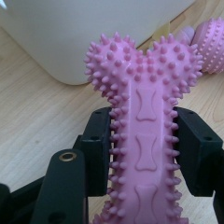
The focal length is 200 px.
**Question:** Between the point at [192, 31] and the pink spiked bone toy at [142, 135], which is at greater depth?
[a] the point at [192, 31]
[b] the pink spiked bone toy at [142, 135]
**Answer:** [a] the point at [192, 31]

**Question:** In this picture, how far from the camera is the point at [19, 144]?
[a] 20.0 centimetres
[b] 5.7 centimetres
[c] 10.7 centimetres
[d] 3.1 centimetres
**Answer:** [a] 20.0 centimetres

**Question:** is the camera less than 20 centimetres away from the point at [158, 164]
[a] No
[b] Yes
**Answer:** [b] Yes

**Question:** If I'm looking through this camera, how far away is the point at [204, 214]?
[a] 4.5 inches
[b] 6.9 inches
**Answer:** [b] 6.9 inches

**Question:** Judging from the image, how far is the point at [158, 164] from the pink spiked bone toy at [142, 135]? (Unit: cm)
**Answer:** 1.3 centimetres

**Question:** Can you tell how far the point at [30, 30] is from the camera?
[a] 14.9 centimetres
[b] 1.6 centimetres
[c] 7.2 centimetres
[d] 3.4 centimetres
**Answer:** [a] 14.9 centimetres

